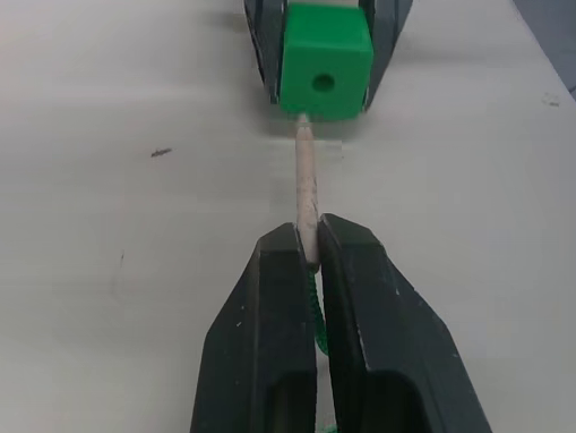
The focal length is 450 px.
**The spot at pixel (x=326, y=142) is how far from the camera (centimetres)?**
Somewhere near 15.8 cm.

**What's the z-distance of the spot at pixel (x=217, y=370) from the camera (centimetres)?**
Its depth is about 6.3 cm.

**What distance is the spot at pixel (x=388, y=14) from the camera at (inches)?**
Roughly 5.8 in.

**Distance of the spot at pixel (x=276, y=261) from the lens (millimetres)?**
Around 77 mm.

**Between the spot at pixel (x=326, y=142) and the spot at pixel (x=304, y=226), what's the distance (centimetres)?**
Roughly 6.7 cm.

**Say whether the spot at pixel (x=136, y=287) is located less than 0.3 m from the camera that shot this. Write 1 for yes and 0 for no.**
1

